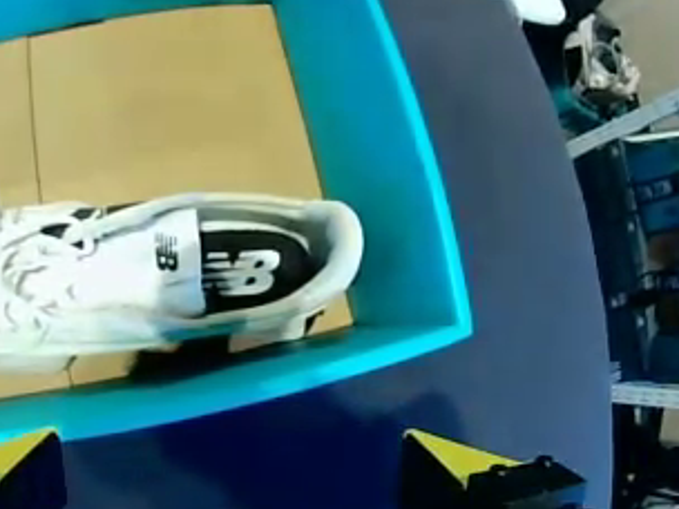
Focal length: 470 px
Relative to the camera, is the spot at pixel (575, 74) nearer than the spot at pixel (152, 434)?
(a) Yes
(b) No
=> (b) No
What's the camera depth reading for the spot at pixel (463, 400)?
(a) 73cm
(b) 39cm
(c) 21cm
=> (b) 39cm
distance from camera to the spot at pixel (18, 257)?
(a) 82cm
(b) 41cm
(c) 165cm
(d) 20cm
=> (d) 20cm
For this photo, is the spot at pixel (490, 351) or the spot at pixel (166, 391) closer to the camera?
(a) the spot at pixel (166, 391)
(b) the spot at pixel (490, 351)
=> (a) the spot at pixel (166, 391)
